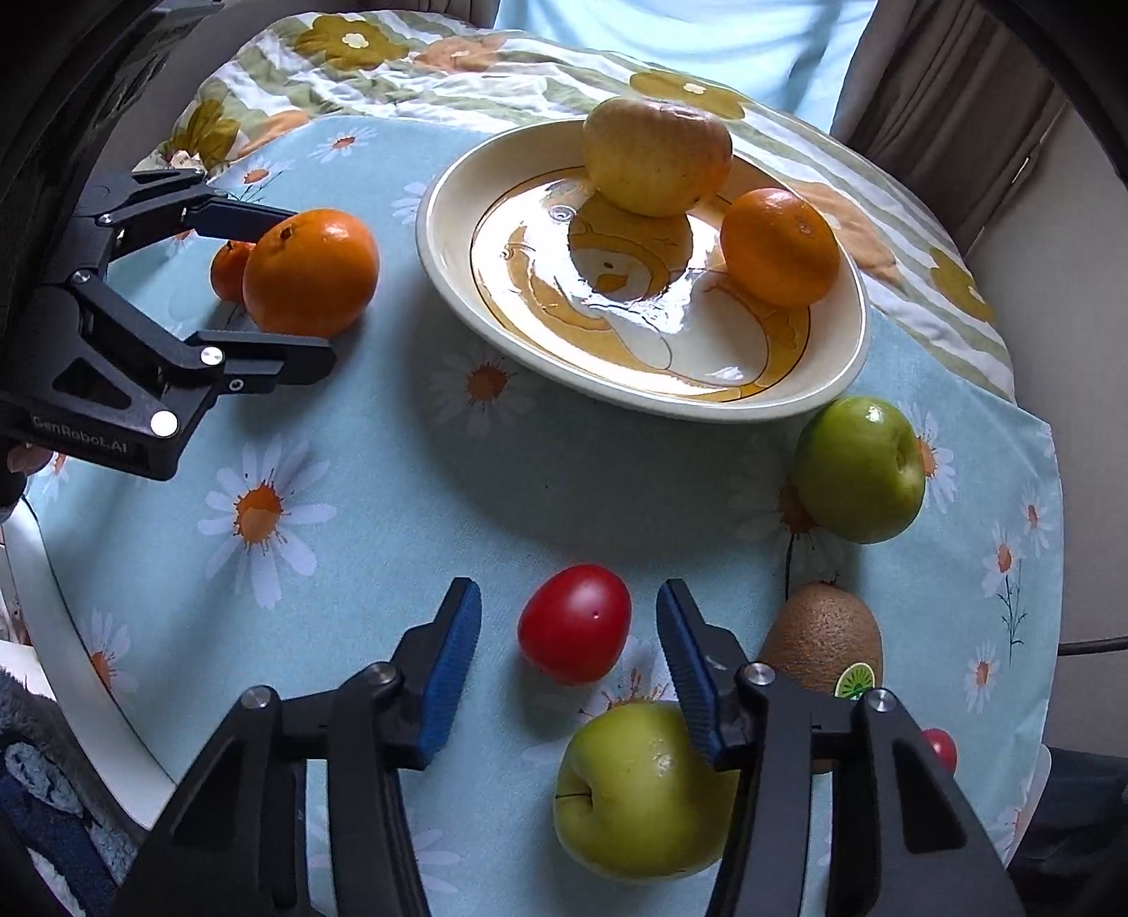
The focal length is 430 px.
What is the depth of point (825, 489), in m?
0.12
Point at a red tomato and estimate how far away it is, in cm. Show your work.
Pixel: (575, 623)
Endpoints: (533, 594), (622, 651)
Apparent size = √((622 - 533)² + (651 - 594)²) = 106 px
True size ≈ 2.9 cm
Depth = focal length · true size / apparent size = 430 · 2.9 / 106 = 11.8 cm
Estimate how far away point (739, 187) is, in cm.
18.9
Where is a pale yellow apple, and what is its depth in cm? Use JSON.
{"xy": [657, 165], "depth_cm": 14.4}
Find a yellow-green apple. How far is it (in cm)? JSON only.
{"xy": [637, 791], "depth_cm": 7.6}
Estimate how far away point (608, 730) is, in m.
0.09
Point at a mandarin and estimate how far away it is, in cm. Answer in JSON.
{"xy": [778, 247], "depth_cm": 14.0}
